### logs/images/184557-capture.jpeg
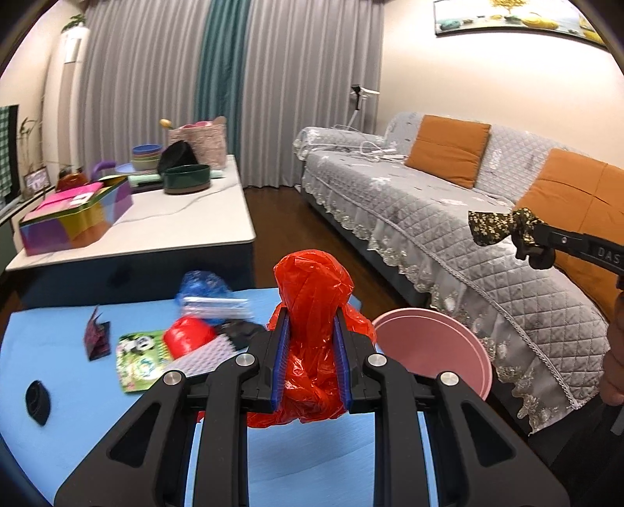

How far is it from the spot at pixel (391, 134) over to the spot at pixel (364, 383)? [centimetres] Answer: About 199.3 centimetres.
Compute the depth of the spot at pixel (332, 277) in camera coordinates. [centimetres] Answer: About 10.4 centimetres.
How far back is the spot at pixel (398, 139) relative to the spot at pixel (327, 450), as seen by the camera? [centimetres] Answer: About 141.6 centimetres.
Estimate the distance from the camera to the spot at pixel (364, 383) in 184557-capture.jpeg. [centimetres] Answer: About 6.7 centimetres.
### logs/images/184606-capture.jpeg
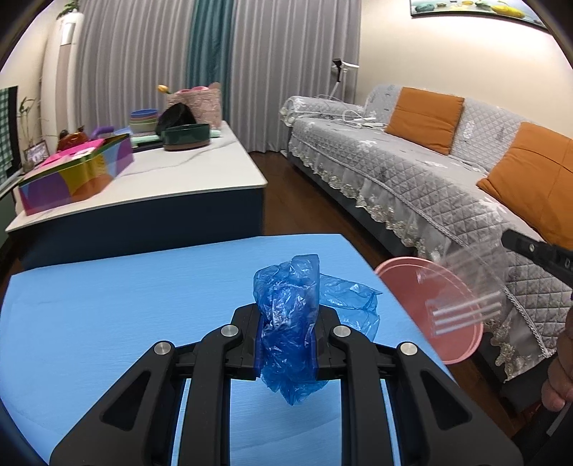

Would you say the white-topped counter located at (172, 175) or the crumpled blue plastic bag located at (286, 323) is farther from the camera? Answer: The white-topped counter.
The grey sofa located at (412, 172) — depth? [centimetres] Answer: About 61.4 centimetres.
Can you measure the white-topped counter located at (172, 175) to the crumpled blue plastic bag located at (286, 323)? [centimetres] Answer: About 35.1 centimetres.
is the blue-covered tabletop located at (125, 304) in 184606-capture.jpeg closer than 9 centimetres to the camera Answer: Nope.
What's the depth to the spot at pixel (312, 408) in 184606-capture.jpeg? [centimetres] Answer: About 15.7 centimetres.
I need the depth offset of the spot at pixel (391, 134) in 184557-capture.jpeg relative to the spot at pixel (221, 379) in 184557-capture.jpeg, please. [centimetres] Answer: About 161.4 centimetres.
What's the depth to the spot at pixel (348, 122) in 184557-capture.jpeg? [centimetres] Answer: About 203.9 centimetres.
